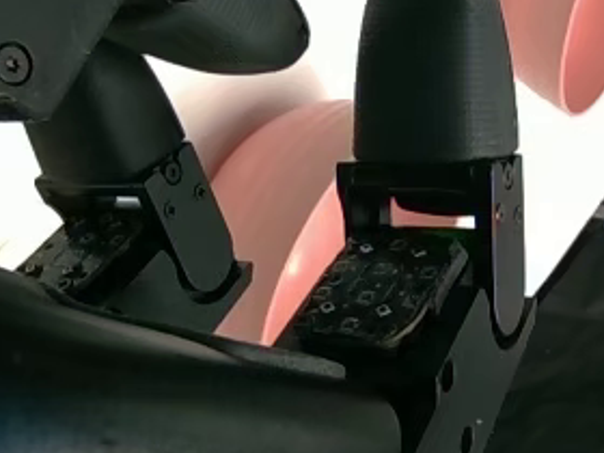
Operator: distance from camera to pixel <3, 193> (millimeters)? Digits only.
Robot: 234
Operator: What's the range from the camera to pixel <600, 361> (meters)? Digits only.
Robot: 1.031
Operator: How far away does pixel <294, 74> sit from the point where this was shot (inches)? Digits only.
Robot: 12.5
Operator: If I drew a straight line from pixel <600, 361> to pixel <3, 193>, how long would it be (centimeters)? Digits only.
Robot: 93.2
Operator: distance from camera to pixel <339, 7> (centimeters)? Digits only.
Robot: 32.4
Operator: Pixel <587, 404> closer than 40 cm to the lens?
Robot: nope
